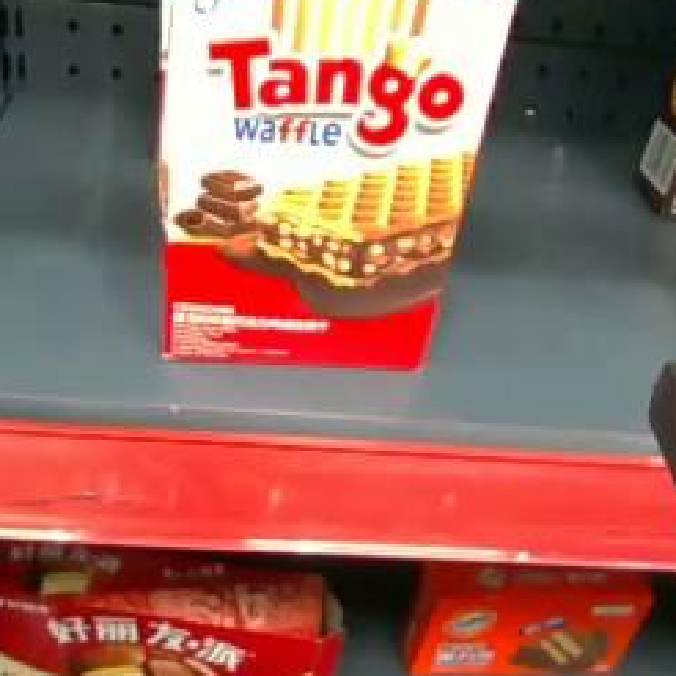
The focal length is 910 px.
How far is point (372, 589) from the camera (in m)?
0.733
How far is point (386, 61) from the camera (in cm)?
26.0
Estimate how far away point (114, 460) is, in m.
0.296
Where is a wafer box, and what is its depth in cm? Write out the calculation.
Position in the image: (339, 53)
Endpoints: (159, 142), (477, 163)
Size in pixels = √((477 − 159)² + (163 − 142)²) = 319 px
Physical size ≈ 9.8 cm
Depth = focal length × physical size ÷ size in pixels = 910 × 9.8 ÷ 319 = 28.0 cm
